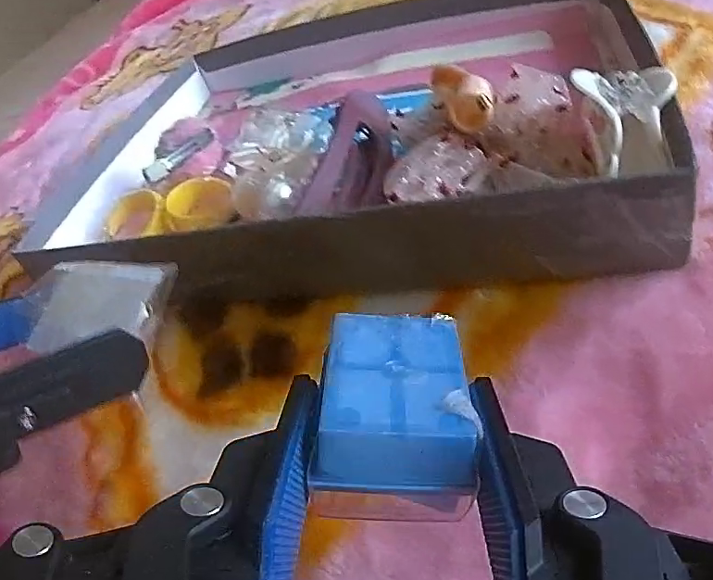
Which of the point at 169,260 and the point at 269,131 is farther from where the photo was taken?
the point at 269,131

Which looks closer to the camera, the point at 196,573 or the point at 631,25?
the point at 196,573

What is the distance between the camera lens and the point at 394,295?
208mm

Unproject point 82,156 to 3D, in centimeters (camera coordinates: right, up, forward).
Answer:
(-23.2, 10.9, 43.3)

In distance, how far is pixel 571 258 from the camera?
175mm

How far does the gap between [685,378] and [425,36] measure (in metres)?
0.284

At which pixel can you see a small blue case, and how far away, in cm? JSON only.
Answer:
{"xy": [396, 397], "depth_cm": 10.7}

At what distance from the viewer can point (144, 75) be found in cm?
56.0

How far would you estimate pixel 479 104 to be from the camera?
8.17 inches

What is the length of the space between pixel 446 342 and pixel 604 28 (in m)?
0.272

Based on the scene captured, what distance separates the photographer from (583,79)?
7.28 inches

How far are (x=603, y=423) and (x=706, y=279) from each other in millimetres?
60

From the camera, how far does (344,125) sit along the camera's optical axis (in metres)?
0.237

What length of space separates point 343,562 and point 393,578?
16 millimetres

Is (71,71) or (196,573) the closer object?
(196,573)

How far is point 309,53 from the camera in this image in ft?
1.235

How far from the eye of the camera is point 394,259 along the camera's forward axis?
0.629 feet

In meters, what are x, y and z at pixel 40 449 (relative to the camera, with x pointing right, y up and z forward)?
(-0.140, -0.072, 0.218)
